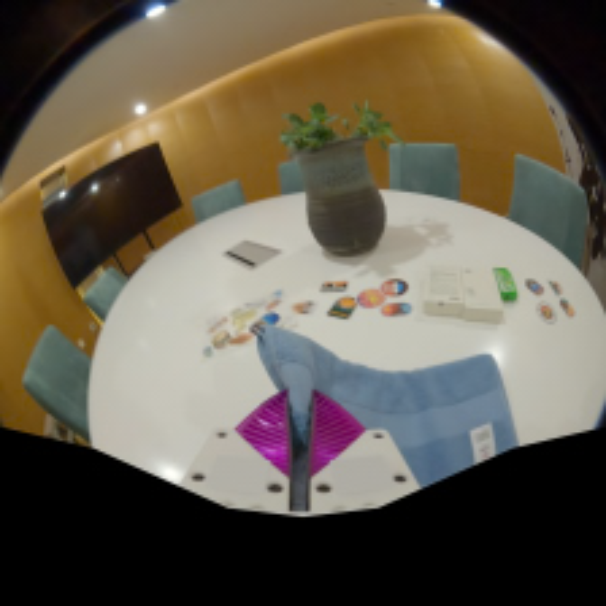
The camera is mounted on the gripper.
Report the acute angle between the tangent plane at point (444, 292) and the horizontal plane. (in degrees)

1 degree

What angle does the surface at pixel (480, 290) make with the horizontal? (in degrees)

1 degree

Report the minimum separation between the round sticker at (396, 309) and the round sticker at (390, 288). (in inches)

1.3 inches

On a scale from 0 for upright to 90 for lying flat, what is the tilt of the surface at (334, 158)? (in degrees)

9 degrees

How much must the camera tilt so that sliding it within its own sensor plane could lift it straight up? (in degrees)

35 degrees

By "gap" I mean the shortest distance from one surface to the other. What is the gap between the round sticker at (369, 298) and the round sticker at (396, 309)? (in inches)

0.7 inches

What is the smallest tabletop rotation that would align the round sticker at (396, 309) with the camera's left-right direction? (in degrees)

8 degrees

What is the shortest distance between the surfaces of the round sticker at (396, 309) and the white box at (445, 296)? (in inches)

1.2 inches

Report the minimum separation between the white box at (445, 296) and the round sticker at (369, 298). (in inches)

3.3 inches

